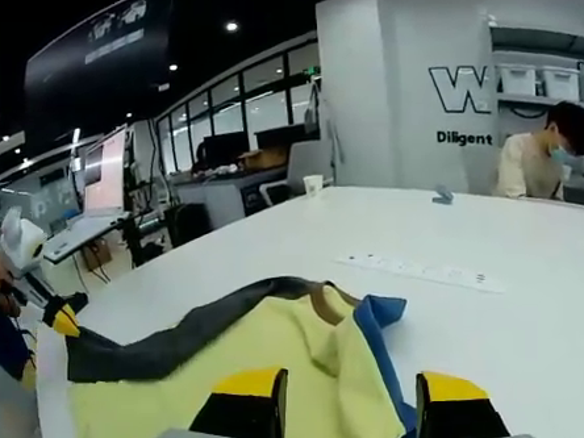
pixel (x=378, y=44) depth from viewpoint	215.1 centimetres
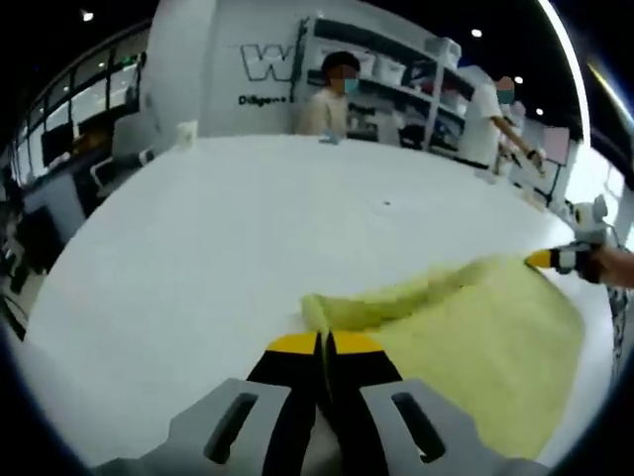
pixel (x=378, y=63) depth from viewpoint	149.7 centimetres
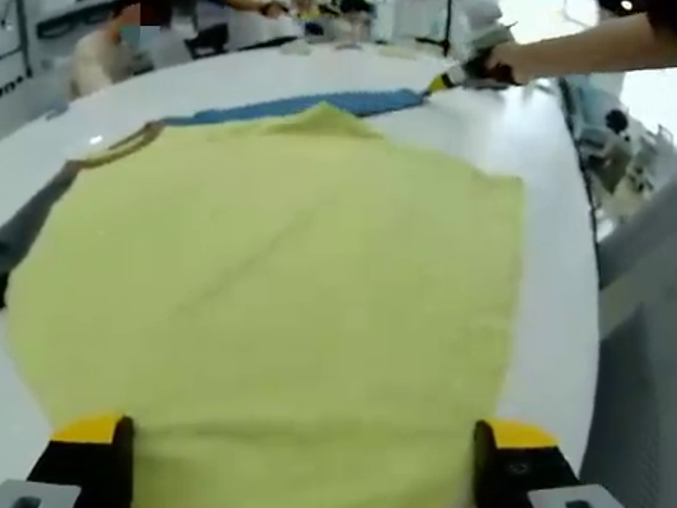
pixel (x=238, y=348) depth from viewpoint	13.7 centimetres
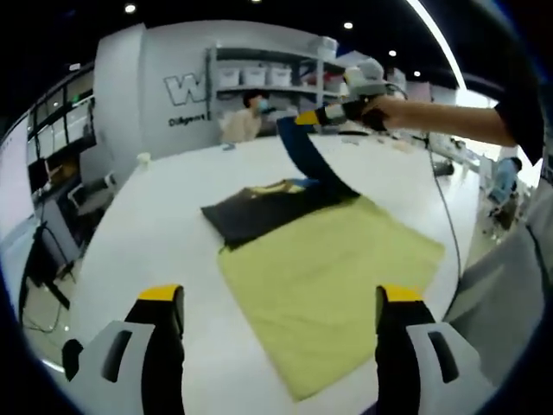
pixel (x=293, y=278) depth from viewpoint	24.5 centimetres
